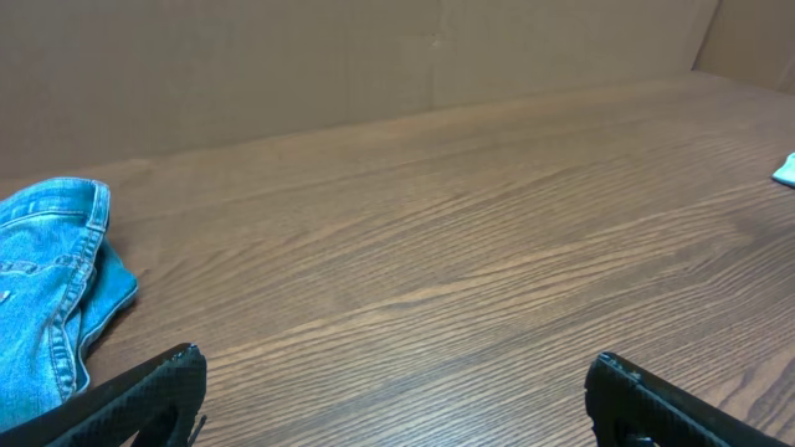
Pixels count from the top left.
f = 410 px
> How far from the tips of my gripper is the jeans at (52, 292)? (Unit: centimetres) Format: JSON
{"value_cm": 29.7}
